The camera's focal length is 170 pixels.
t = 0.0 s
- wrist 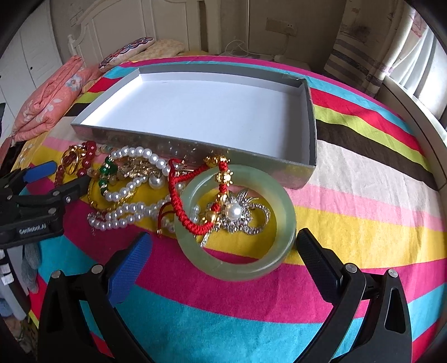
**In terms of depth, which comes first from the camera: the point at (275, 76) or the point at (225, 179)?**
the point at (225, 179)

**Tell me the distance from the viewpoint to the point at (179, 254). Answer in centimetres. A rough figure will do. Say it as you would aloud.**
eleven centimetres

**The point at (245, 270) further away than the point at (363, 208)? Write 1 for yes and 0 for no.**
0

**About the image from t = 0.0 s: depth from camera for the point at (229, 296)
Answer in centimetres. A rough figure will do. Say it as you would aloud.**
nine centimetres

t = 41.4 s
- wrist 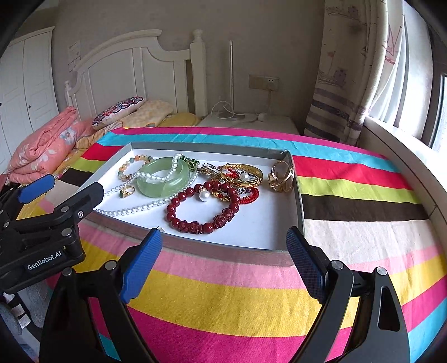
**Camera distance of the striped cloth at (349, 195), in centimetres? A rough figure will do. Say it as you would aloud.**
twenty-one centimetres

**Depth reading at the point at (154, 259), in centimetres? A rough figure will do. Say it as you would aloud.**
nine centimetres

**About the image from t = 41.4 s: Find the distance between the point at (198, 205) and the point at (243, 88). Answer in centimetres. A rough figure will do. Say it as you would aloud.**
ninety-five centimetres

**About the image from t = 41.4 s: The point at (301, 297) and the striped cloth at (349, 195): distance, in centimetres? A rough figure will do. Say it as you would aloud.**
eighteen centimetres

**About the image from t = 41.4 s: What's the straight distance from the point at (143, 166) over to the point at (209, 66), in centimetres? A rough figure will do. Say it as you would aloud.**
ninety-three centimetres

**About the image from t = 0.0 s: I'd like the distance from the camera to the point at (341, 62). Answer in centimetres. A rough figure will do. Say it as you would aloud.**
forty-five centimetres

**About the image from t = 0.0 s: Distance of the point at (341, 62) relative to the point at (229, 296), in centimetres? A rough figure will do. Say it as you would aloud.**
eighty-three centimetres

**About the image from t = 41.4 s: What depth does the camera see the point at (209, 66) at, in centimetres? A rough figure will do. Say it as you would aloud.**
eighty-six centimetres

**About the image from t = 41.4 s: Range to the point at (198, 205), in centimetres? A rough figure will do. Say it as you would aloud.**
twenty centimetres

